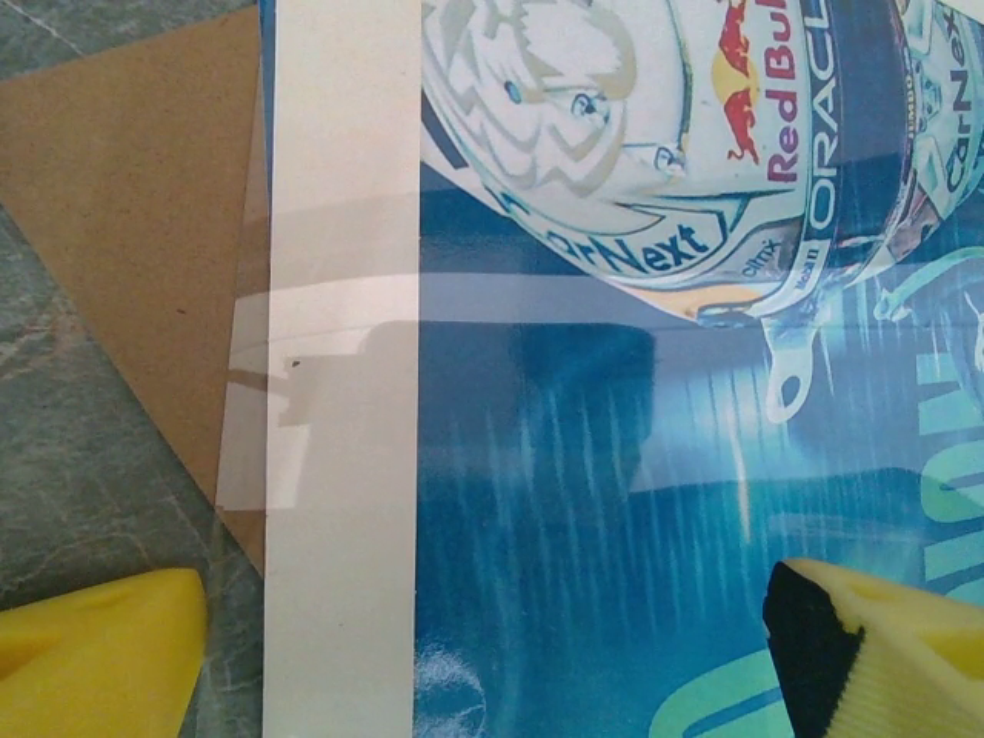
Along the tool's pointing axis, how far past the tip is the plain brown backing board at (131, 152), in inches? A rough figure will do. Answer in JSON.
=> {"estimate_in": 1}
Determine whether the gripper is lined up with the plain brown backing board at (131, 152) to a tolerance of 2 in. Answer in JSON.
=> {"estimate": false}
